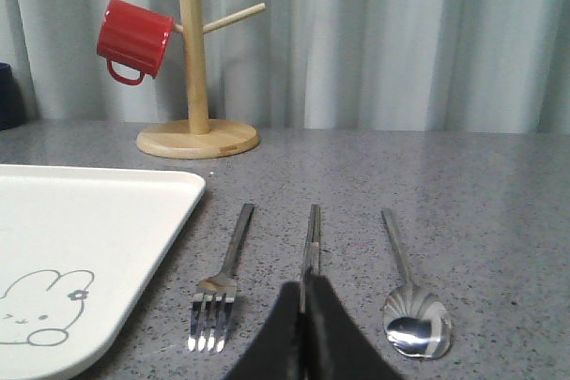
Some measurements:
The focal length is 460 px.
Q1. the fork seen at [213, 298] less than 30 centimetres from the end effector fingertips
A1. yes

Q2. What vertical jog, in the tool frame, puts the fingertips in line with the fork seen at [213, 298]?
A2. down: 8.0 centimetres

